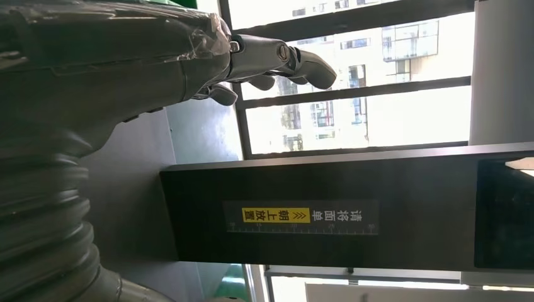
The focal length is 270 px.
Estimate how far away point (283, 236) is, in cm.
37.2
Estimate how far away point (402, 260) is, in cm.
34.2
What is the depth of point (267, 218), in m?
0.372
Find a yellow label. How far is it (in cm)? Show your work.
Position in the image: (302, 215)
Opposite edges: (242, 215), (310, 215)
Apparent size = 310 - 242 = 68 px
Real size: about 9.3 cm
Distance from the camera = focal length * real size / apparent size = 270 * 9.3 / 68 = 36.9 cm
